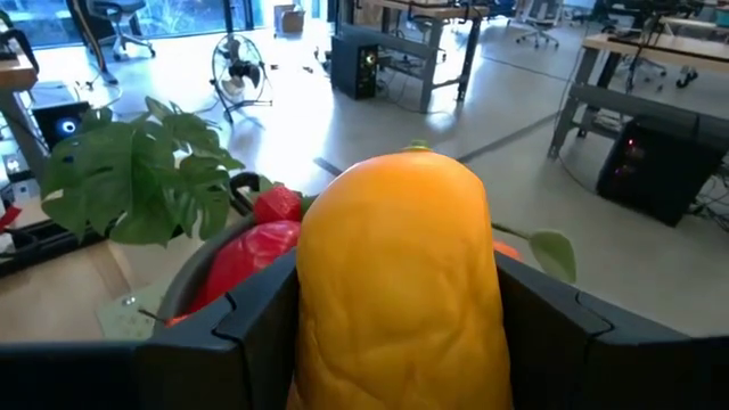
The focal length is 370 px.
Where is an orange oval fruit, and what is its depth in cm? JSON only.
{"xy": [401, 343], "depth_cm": 7.2}
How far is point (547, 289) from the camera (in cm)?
7.6
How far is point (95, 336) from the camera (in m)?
0.416
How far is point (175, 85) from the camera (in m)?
3.566
